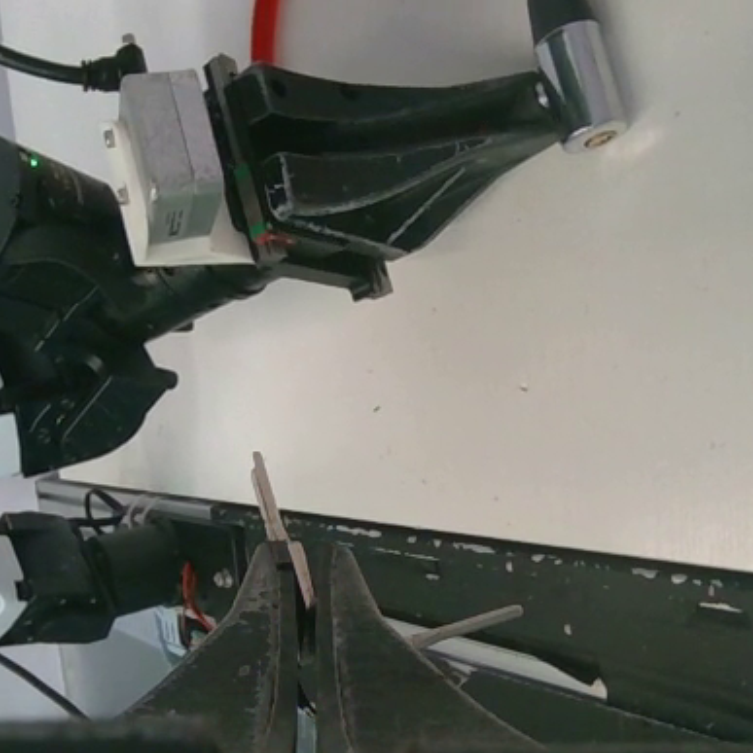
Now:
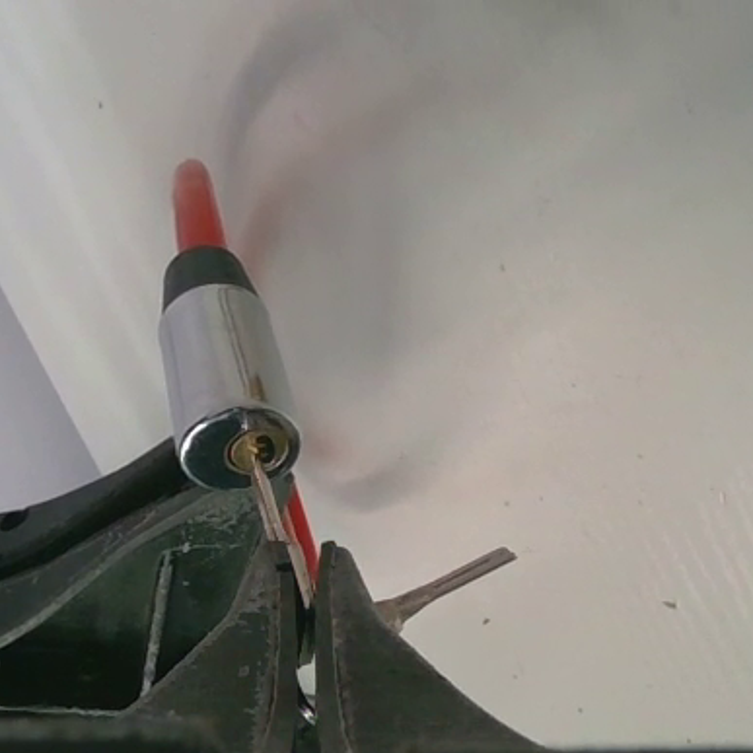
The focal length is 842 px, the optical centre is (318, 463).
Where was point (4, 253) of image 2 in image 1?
[23, 37]
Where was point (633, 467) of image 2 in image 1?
[535, 285]
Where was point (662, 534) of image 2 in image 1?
[537, 334]
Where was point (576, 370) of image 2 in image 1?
[524, 211]
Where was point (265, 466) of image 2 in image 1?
moved
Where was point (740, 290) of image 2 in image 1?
[644, 170]
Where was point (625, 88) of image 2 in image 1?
[627, 29]
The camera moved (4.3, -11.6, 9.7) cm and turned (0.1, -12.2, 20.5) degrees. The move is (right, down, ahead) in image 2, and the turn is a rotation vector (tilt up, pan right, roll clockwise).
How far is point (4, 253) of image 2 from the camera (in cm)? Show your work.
Same point in image 1: (23, 37)
Lens distortion: small
Without the rotation = (23, 37) rotated by (-0.1, 12.2, -20.5) degrees = (91, 158)
Shift in y = 158 − 253 = -95 px
Pixels from centre = 158 − 463 = -305 px
Depth = (focal length × move down − pixels from centre × move ahead) / shift = (842 × (-11.6) − (-305) × 9.7) / (-95) = (-9767.2 − (-2958.5)) / (-95) = -6808.7 / (-95) = 71.7 cm
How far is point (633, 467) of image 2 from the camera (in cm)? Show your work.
Same point in image 1: (535, 285)
Lens distortion: small
Without the rotation = (535, 285) rotated by (-0.1, 12.2, -20.5) degrees = (651, 171)
Shift in y = 171 − 467 = -296 px
Pixels from centre = 171 − 463 = -292 px
Depth = (focal length × move down − pixels from centre × move ahead) / shift = (842 × (-11.6) − (-292) × 9.7) / (-296) = (-9767.2 − (-2832.4)) / (-296) = -6934.8 / (-296) = 23.4 cm
